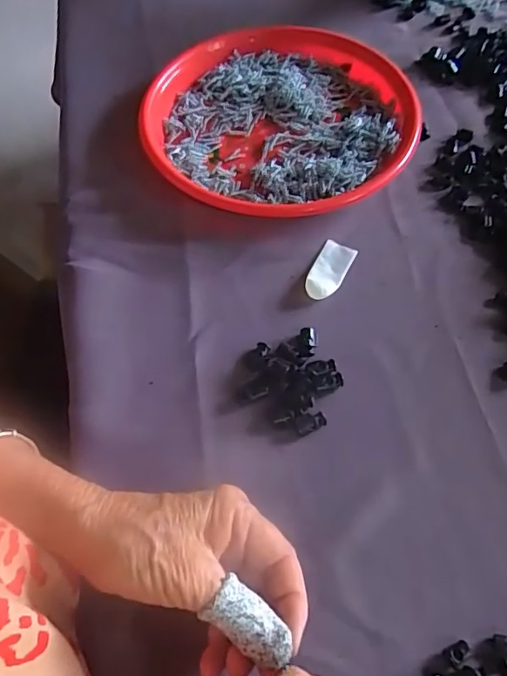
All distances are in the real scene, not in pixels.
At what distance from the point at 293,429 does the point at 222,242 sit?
0.541ft

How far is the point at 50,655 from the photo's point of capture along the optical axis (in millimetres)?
241

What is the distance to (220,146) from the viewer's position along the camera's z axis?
0.46m

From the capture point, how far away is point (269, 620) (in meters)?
0.25

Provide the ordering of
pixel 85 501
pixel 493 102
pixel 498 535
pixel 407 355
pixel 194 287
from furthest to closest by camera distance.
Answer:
pixel 493 102
pixel 194 287
pixel 407 355
pixel 498 535
pixel 85 501

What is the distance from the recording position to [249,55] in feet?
1.66

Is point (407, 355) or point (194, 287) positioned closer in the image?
point (407, 355)

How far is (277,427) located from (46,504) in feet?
0.48

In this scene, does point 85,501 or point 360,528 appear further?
point 360,528

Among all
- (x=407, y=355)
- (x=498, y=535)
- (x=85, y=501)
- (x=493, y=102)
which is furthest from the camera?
(x=493, y=102)

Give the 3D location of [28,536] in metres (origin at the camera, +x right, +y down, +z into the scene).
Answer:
(-0.111, 0.098, 0.255)

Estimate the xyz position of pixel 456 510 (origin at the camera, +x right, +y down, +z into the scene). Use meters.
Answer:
(0.124, 0.105, 0.314)

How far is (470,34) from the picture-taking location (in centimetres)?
52.8

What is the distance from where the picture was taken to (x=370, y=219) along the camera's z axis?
415mm

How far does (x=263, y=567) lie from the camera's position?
26.4 centimetres

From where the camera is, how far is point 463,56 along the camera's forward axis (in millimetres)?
499

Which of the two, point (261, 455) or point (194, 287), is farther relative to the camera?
point (194, 287)

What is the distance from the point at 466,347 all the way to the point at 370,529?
0.15 m

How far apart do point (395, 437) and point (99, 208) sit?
29.7 cm

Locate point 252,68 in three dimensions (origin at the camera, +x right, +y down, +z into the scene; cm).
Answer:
(-0.1, -26.1, 50.0)

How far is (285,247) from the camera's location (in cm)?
41.0

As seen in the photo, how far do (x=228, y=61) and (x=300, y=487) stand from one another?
16.05 inches

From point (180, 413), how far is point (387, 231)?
217 millimetres
